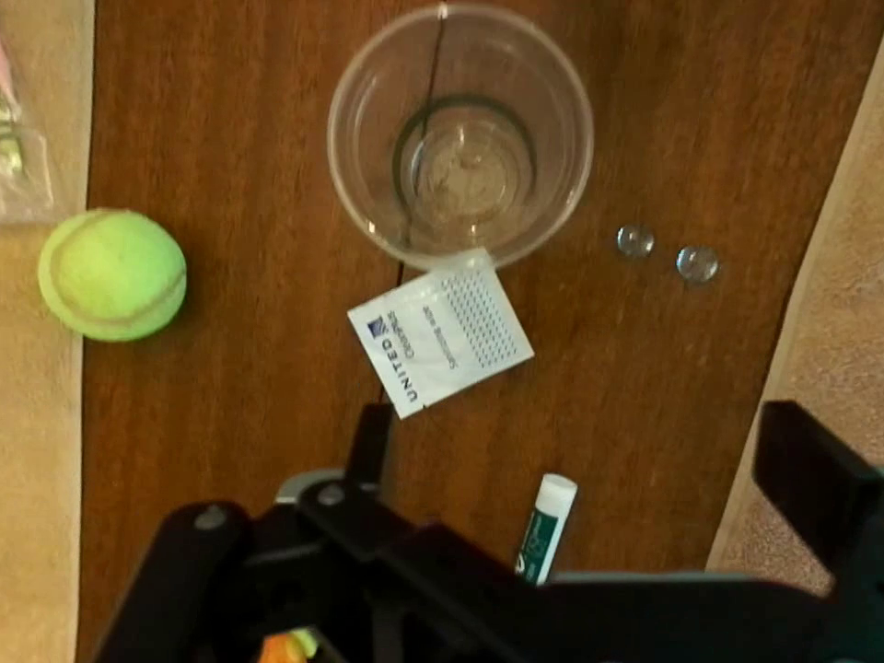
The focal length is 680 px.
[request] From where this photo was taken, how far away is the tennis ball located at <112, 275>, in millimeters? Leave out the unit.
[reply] 315
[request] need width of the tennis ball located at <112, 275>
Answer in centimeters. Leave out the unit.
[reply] 7.0
